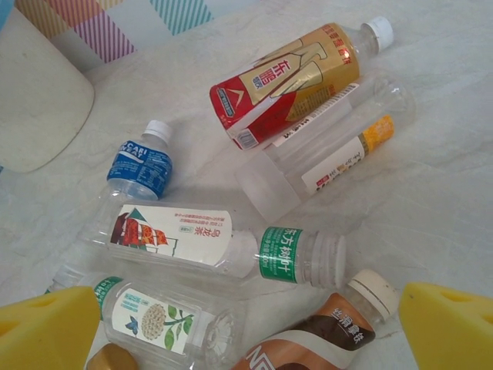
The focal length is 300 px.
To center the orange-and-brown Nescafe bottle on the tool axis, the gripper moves 1.9 inches right and 3.7 inches down.
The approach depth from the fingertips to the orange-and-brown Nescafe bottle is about 2.2 inches.
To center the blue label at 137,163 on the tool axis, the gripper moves 4.6 inches left and 2.0 inches down.
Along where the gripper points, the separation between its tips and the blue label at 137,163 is 9.2 inches.
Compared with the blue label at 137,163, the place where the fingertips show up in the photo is lower.
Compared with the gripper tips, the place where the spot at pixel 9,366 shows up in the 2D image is lower.
